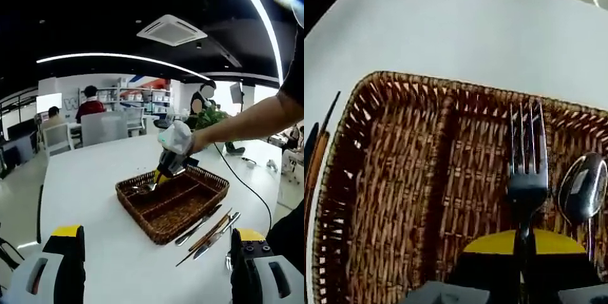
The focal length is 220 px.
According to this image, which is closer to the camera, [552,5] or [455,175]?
[455,175]

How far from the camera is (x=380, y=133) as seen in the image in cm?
21.5

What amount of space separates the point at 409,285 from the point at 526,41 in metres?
0.31

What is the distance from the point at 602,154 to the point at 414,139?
189 mm

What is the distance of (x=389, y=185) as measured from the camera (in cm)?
19.8

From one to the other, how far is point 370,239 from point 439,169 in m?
0.09

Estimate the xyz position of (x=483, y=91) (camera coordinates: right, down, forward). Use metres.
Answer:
(0.021, -0.049, 0.176)

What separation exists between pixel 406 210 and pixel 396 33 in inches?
9.07

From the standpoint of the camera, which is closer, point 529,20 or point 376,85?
point 376,85

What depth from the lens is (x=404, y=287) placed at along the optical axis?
0.546 ft

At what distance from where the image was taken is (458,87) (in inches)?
7.01

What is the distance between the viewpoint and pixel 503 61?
0.25 m

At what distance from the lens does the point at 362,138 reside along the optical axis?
0.21 m

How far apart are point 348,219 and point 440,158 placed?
0.11m

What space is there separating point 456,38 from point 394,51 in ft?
0.27

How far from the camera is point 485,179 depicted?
0.20 metres

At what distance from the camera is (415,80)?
18.2 centimetres

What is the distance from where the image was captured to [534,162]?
0.445 feet

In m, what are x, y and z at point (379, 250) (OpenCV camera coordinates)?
(-0.074, 0.087, 0.179)

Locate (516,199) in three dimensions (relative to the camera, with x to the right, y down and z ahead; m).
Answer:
(0.035, 0.028, 0.126)

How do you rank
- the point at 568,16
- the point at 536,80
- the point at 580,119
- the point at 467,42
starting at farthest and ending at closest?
the point at 568,16
the point at 467,42
the point at 536,80
the point at 580,119

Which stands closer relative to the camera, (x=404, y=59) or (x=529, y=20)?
(x=404, y=59)

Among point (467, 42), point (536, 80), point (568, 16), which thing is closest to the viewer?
point (536, 80)
